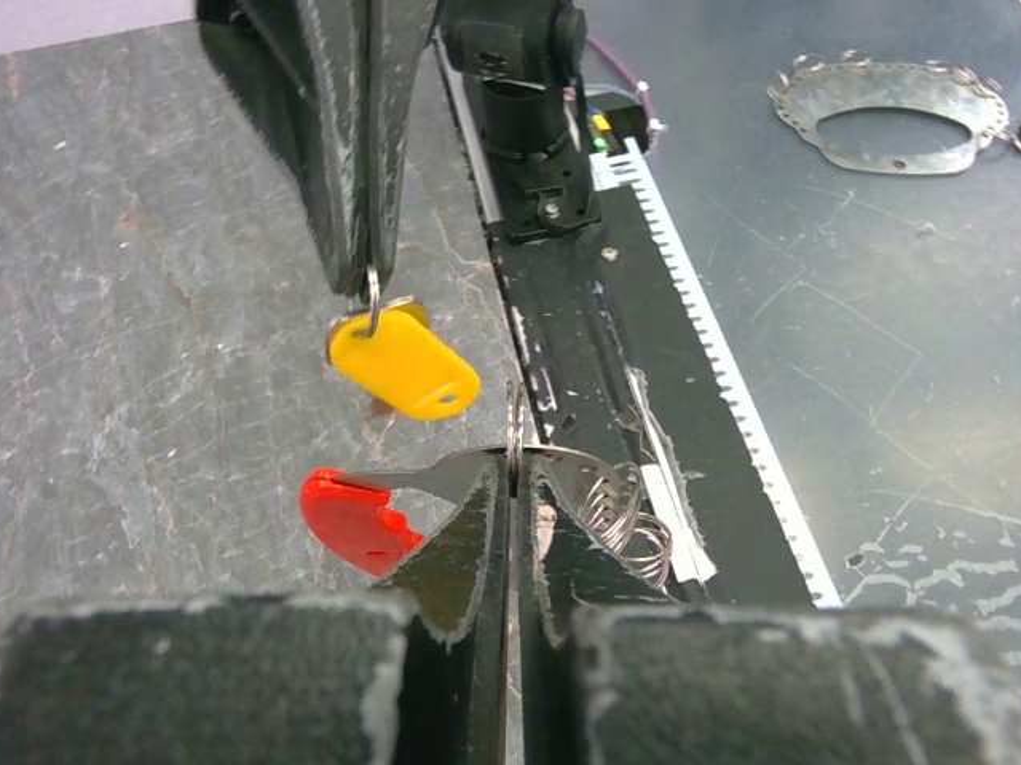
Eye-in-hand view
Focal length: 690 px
the yellow key at (396, 362) size along longest axis ... 31 mm.
the yellow key at (396, 362) grasp width ... 19 mm.
farther target (the yellow key at (396, 362), the silver plate) ... The silver plate.
